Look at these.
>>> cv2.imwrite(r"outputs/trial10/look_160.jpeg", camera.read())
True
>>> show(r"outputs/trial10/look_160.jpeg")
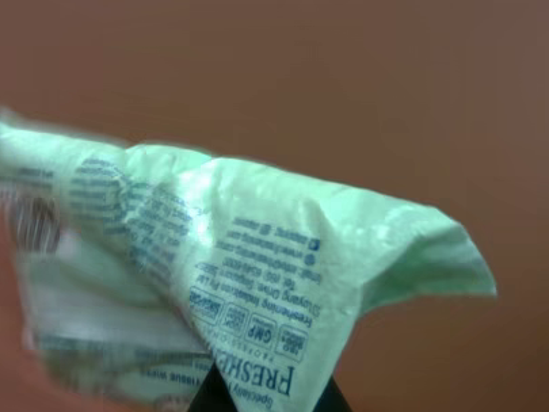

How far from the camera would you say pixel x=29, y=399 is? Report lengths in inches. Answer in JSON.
{"estimate_in": 12.3}

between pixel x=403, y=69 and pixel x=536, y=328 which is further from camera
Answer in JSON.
{"estimate": "pixel x=536, y=328"}

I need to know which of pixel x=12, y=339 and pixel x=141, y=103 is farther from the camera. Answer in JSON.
{"estimate": "pixel x=141, y=103"}

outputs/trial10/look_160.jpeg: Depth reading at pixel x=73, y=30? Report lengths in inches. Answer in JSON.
{"estimate_in": 16.3}

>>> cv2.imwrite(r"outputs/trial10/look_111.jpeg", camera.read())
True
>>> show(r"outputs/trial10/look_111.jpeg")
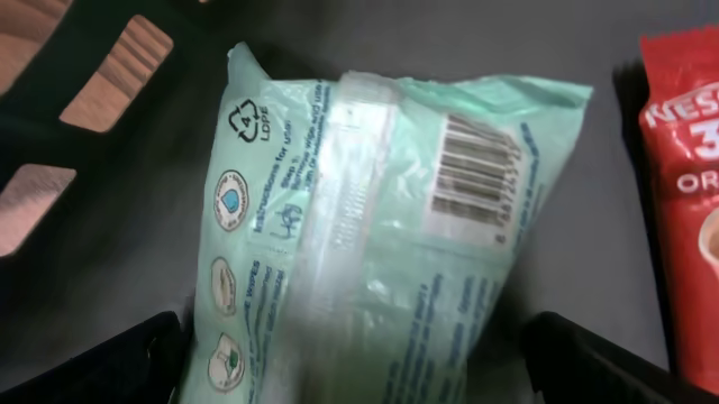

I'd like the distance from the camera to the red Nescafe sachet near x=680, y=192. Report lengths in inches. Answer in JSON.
{"estimate_in": 3.5}

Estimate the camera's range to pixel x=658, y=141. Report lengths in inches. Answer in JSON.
{"estimate_in": 3.5}

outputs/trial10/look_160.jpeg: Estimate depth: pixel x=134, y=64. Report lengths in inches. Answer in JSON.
{"estimate_in": 16.4}

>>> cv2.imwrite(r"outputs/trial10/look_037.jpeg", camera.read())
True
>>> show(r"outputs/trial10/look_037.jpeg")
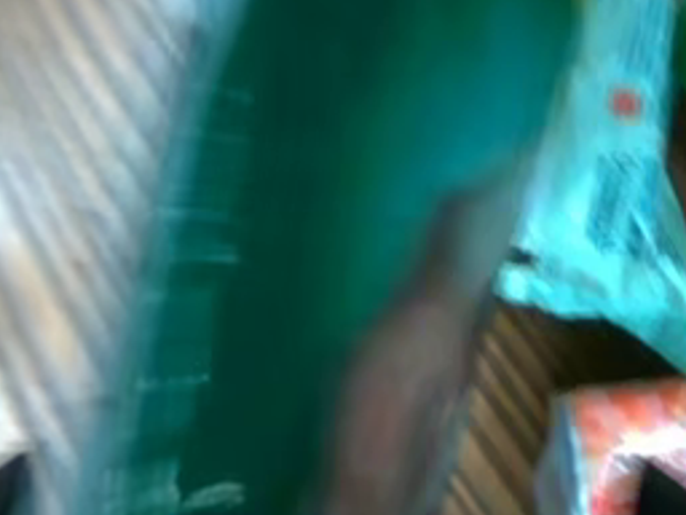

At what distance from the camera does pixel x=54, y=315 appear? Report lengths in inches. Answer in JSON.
{"estimate_in": 9.0}

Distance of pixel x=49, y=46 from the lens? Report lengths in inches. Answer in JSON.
{"estimate_in": 9.4}

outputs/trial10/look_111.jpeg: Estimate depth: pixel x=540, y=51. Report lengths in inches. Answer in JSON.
{"estimate_in": 3.9}

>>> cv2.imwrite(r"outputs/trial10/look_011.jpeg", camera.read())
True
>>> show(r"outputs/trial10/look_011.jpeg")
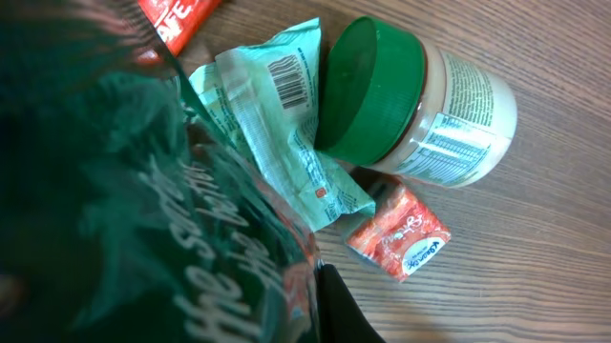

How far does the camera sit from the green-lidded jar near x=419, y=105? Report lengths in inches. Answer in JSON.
{"estimate_in": 4.9}

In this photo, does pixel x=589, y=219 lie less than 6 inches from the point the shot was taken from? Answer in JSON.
{"estimate": false}

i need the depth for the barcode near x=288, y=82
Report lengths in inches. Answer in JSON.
{"estimate_in": 5.5}

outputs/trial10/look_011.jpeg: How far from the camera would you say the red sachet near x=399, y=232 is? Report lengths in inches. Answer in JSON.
{"estimate_in": 8.4}

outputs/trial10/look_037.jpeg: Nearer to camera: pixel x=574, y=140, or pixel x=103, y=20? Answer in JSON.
{"estimate": "pixel x=574, y=140"}

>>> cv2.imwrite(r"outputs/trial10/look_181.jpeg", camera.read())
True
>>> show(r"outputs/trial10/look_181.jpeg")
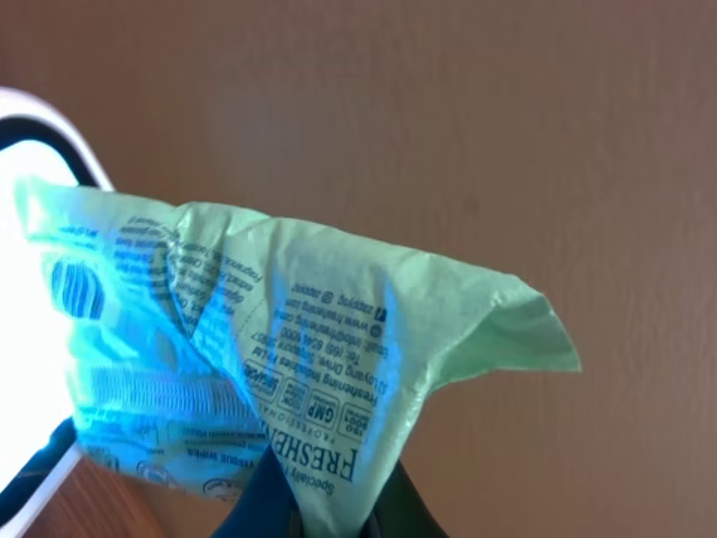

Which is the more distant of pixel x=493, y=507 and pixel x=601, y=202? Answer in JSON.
{"estimate": "pixel x=493, y=507"}

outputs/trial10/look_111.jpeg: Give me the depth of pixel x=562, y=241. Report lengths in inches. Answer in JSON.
{"estimate_in": 3.9}

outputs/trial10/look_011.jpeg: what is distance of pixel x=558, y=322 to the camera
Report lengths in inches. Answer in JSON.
{"estimate_in": 14.8}

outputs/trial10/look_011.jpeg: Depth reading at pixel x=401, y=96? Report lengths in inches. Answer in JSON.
{"estimate_in": 4.8}

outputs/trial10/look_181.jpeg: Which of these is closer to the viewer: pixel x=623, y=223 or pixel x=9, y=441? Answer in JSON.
{"estimate": "pixel x=9, y=441"}

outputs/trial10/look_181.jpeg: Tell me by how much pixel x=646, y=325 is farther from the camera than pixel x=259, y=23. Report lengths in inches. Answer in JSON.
{"estimate_in": 1.9}

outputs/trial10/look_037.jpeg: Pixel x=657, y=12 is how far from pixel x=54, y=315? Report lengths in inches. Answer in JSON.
{"estimate_in": 6.4}

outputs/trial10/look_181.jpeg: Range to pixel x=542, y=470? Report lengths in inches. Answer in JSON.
{"estimate_in": 9.7}

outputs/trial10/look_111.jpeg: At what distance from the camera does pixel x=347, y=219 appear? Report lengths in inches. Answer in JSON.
{"estimate_in": 2.6}

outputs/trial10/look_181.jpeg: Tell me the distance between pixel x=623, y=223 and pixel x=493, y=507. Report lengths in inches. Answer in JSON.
{"estimate_in": 6.2}

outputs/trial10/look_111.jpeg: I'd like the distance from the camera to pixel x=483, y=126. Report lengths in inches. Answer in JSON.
{"estimate_in": 2.6}

